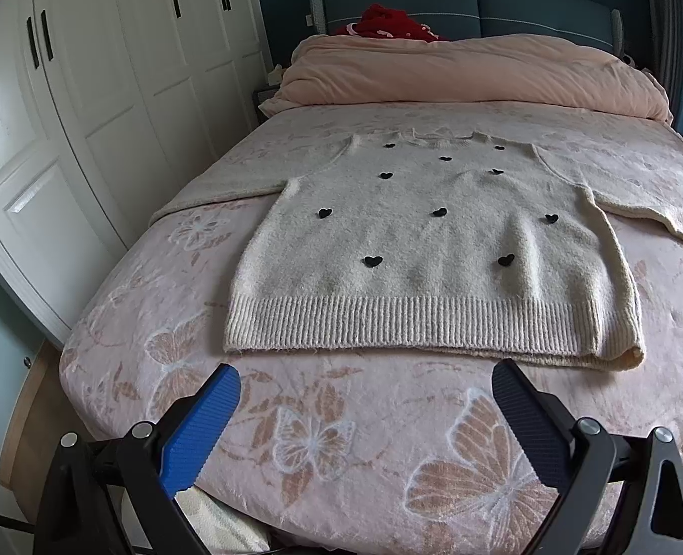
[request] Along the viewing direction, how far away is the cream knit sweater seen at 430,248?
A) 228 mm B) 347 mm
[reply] B
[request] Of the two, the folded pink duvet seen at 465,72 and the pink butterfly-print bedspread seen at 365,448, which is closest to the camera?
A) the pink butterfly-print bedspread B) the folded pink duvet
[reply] A
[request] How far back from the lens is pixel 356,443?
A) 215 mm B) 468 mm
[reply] A
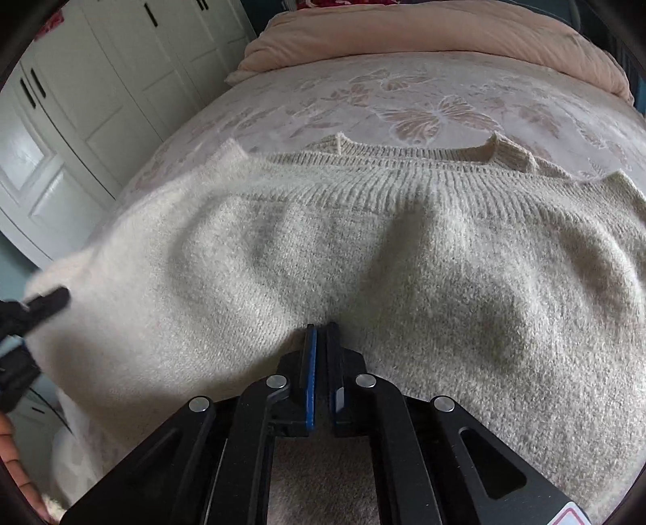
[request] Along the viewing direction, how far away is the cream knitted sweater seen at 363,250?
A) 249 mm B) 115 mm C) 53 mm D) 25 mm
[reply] B
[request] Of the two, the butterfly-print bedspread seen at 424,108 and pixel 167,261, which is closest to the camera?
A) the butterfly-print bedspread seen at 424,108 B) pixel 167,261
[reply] B
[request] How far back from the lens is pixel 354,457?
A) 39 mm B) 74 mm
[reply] B
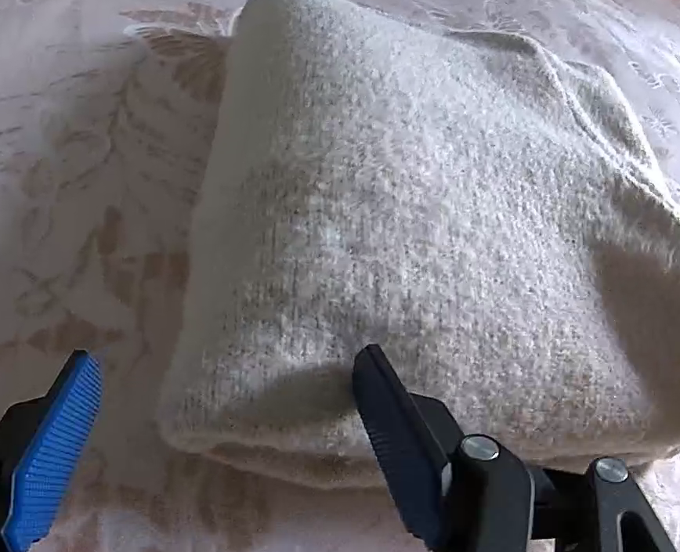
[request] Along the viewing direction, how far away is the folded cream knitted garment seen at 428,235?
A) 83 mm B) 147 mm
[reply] B
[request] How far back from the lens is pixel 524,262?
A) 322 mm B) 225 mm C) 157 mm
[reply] C
